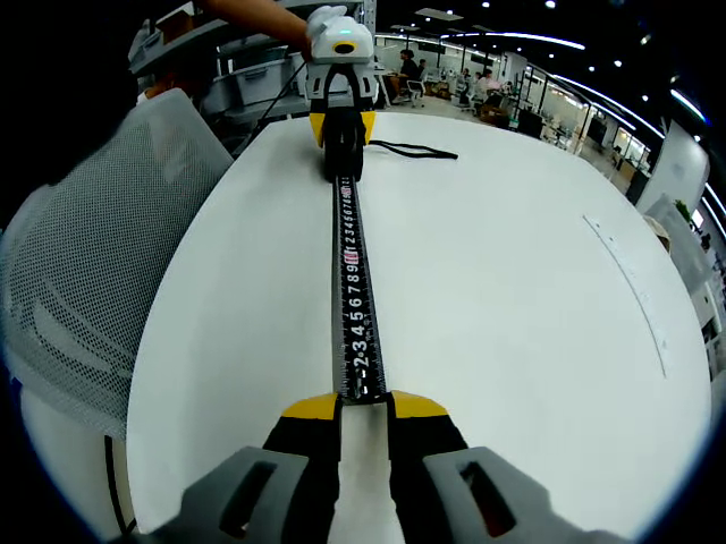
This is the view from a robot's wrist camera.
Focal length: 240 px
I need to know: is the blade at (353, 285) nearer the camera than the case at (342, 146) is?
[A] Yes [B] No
A

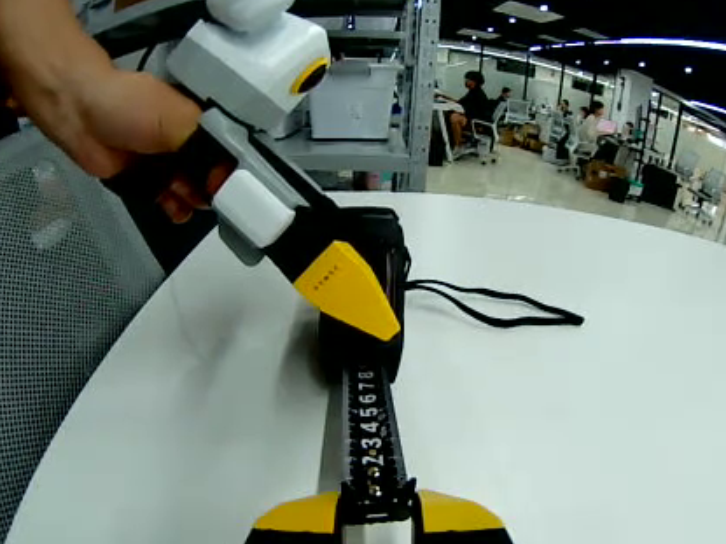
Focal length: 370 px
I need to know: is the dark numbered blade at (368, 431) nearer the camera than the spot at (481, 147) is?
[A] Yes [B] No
A

